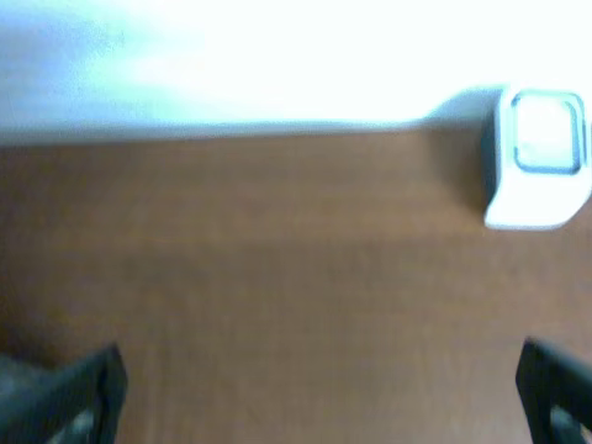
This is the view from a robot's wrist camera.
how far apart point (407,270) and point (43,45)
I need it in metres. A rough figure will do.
Approx. 0.41 metres.
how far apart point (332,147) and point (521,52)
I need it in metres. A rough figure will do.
Approx. 0.22 metres.
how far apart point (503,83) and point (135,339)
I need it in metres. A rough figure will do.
Approx. 0.46 metres.
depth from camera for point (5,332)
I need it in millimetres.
Approx. 399 millimetres.
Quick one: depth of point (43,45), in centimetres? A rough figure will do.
Approx. 39 centimetres.
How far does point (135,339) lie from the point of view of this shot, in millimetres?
Approx. 389 millimetres.
